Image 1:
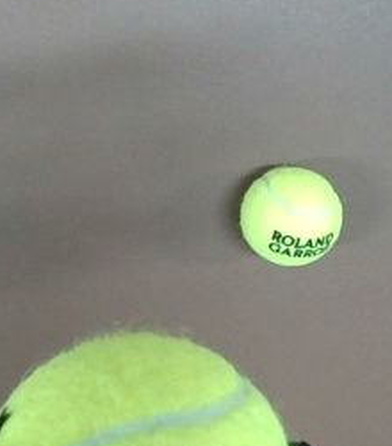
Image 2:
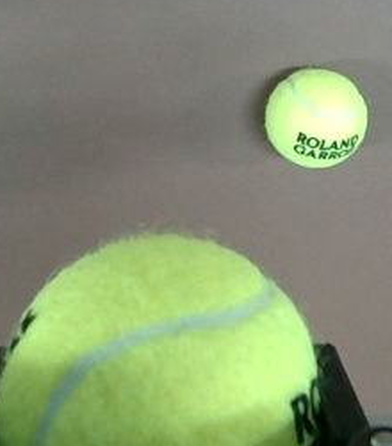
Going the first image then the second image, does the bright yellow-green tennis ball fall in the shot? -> no
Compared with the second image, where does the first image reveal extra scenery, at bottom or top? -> top
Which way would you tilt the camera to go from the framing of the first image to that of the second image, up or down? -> down
